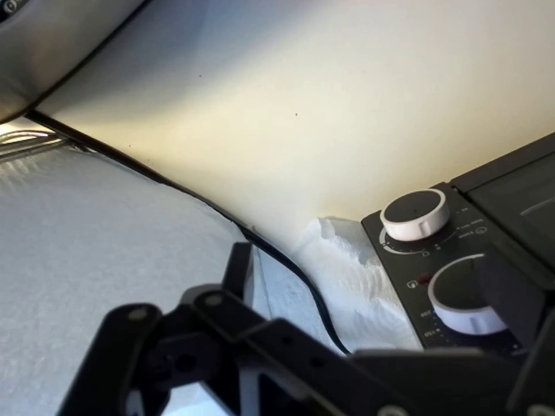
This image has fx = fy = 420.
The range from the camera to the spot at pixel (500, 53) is 0.30 m.
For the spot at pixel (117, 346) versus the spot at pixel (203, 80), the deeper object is the spot at pixel (203, 80).
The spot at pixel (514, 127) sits 0.31 m from the camera.
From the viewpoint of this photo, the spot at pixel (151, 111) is 0.32 m away.
